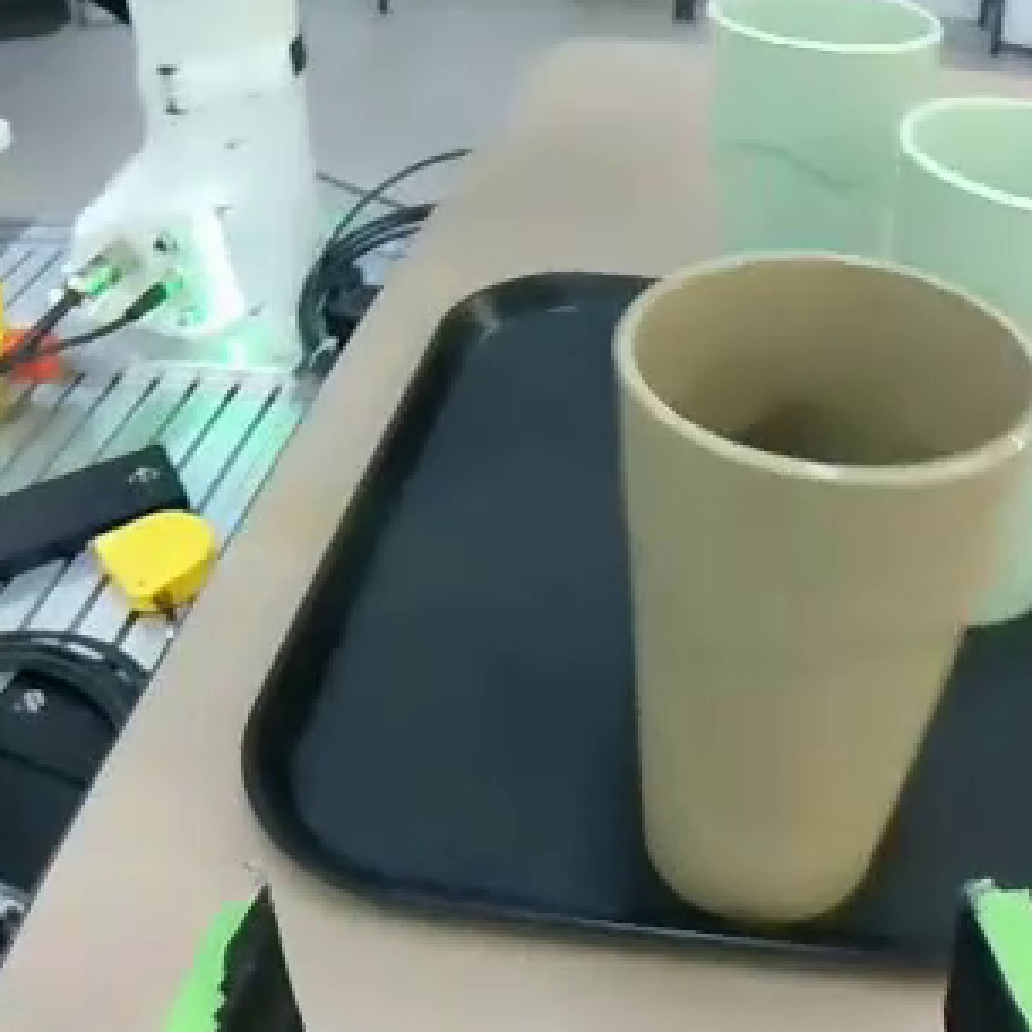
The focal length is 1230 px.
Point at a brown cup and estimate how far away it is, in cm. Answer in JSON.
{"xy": [826, 412], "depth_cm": 28.7}
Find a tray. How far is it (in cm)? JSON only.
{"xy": [443, 721], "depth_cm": 37.3}
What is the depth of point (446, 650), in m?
0.397
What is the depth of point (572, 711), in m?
0.377
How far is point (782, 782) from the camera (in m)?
0.271
